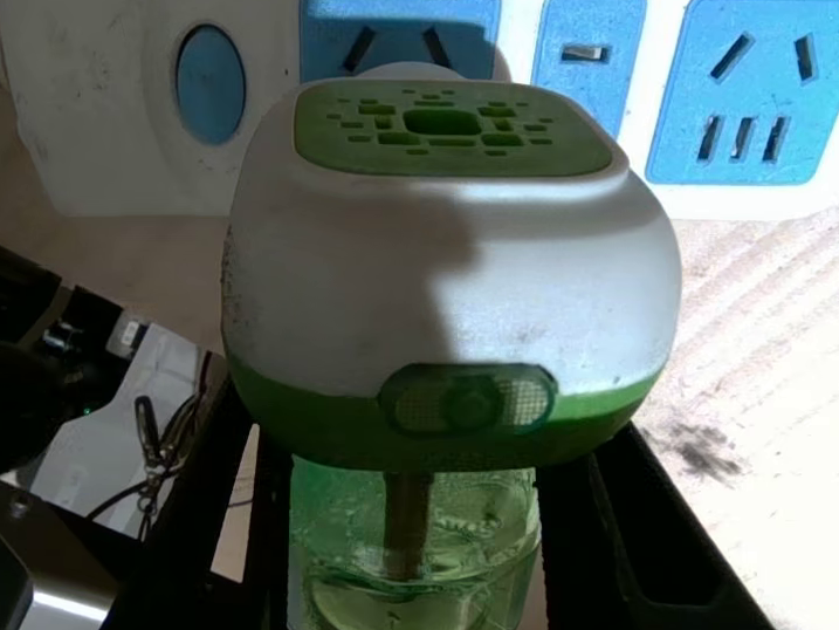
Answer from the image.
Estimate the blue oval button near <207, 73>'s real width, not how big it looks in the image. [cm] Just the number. 1.5
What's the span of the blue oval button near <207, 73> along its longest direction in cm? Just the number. 2.4
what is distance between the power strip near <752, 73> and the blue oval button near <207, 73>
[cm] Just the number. 12.3
